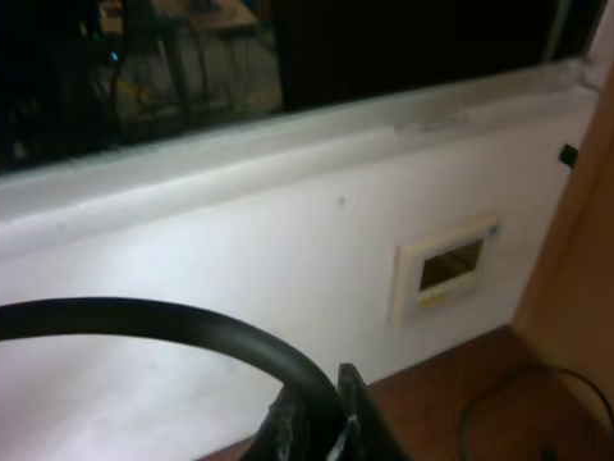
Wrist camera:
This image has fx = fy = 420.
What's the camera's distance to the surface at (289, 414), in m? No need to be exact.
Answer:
Estimated at 0.07 m.
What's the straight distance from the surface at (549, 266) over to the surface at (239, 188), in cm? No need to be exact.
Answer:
About 45 cm apart.
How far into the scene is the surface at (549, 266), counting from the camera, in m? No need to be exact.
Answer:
0.54 m from the camera.
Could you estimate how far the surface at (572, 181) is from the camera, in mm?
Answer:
I'd estimate 459 mm.
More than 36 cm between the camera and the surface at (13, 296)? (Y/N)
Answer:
N
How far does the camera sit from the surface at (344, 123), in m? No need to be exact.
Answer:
It's roughly 0.35 m from the lens.
